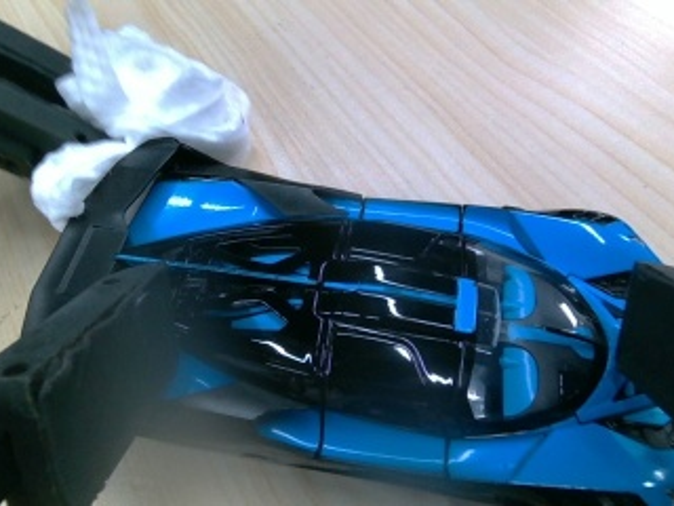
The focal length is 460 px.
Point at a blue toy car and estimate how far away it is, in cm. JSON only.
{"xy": [399, 327], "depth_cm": 8.8}
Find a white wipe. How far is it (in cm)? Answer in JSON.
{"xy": [144, 91], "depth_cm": 11.9}
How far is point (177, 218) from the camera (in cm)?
11.1
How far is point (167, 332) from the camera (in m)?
0.080
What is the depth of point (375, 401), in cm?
8.8
